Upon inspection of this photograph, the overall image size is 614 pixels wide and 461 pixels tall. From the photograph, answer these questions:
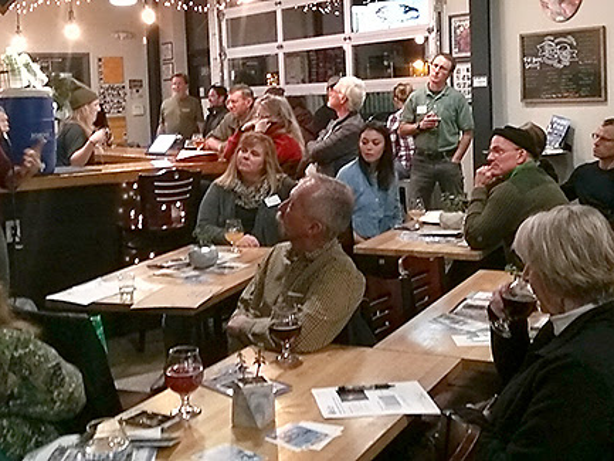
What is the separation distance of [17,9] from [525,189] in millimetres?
8933

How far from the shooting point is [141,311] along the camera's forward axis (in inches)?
141

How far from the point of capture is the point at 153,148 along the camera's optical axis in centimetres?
814

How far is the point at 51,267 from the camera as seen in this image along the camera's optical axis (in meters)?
5.75

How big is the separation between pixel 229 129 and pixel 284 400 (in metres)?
6.48

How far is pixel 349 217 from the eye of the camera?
10.5 ft

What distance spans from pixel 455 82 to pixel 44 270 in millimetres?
4206

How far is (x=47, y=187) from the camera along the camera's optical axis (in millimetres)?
5540

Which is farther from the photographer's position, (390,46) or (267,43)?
(267,43)

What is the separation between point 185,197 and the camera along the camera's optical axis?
19.5 feet

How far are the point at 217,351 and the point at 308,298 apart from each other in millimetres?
1582

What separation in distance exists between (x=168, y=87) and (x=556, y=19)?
6.49 metres

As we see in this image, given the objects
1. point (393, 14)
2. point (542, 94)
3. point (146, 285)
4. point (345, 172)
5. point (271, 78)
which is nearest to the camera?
point (146, 285)

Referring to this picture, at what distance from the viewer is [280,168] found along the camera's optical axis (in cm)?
533

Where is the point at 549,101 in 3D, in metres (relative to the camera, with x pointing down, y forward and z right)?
(-1.07, 7.54, 2.02)

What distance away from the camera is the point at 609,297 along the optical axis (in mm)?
2175

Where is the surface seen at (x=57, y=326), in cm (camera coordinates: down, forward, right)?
(27, 260, -69)

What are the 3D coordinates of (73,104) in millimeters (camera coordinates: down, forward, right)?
(-936, 6966, -1729)

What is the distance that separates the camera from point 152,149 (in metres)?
8.15

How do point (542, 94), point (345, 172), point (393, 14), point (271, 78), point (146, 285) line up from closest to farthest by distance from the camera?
point (146, 285), point (345, 172), point (542, 94), point (393, 14), point (271, 78)

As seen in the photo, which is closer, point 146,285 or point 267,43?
point 146,285

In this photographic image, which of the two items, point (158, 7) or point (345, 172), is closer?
point (345, 172)

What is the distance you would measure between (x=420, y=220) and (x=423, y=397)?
128 inches
